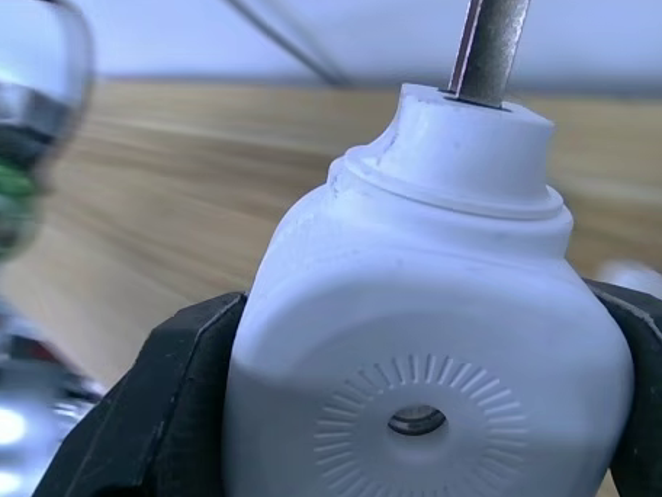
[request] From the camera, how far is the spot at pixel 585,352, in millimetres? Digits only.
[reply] 72
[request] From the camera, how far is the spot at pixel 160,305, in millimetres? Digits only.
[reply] 475
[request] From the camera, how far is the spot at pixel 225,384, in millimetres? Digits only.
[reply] 86
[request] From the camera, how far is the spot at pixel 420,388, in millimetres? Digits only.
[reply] 76
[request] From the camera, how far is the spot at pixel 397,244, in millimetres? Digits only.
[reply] 73
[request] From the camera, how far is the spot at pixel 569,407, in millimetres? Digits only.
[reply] 73
